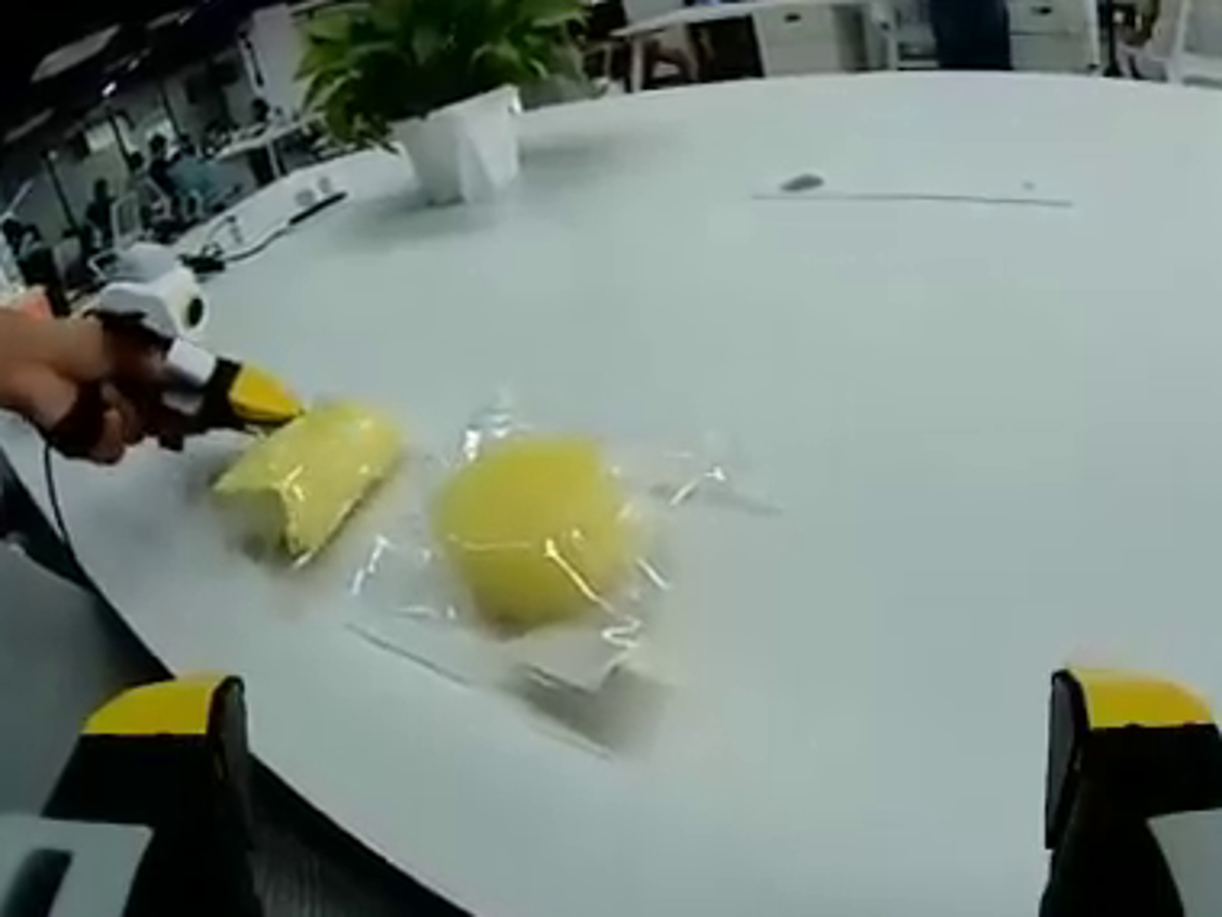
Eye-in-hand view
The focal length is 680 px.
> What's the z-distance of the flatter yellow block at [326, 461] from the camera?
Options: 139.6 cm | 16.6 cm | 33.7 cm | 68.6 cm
33.7 cm
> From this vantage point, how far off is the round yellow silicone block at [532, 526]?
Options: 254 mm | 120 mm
254 mm
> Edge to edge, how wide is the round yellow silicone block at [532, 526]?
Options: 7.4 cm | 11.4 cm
7.4 cm
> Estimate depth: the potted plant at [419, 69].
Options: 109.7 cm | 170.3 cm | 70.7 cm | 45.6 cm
70.7 cm
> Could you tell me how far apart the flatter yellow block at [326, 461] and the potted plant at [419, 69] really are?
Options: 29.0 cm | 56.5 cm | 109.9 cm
56.5 cm
